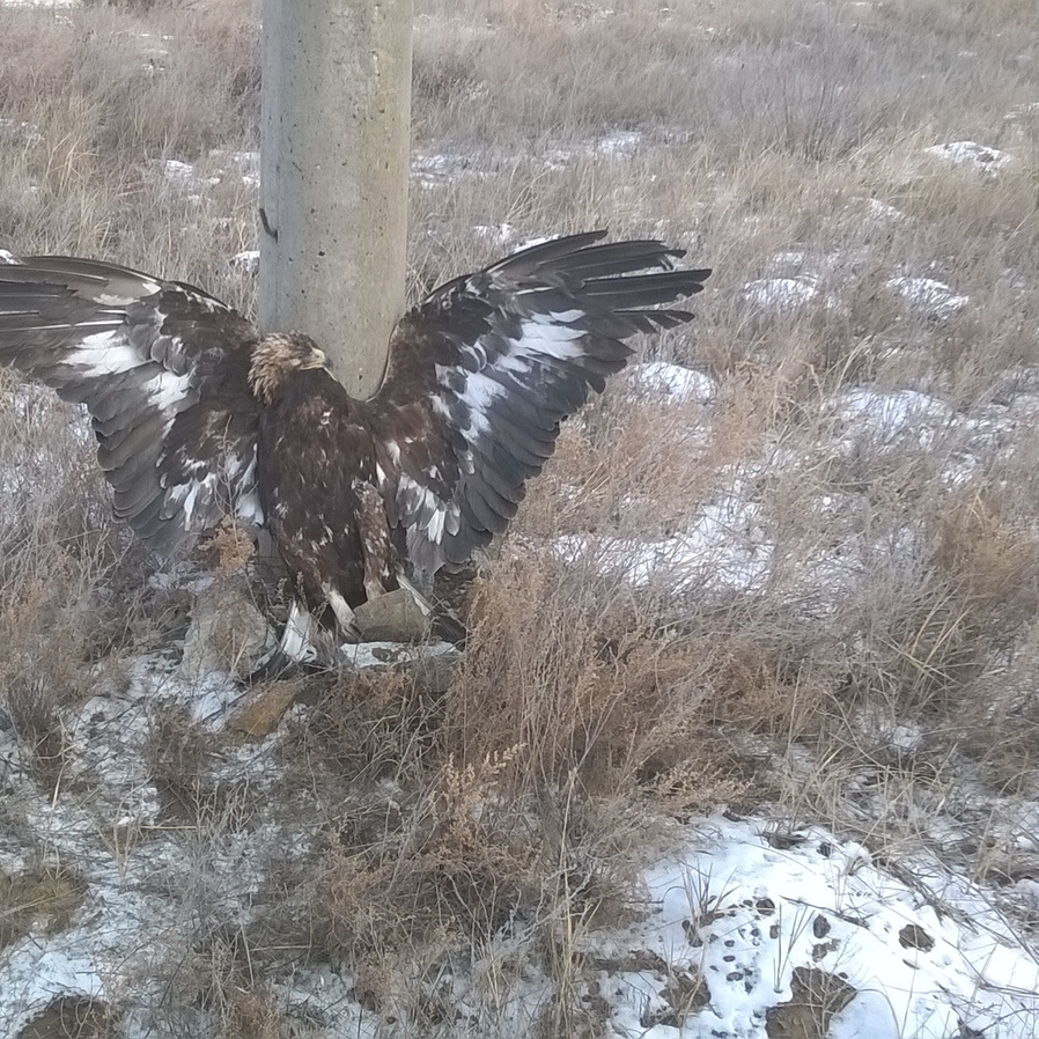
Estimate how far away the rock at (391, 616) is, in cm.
345.5
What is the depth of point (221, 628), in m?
3.31
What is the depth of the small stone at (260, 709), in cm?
305.1
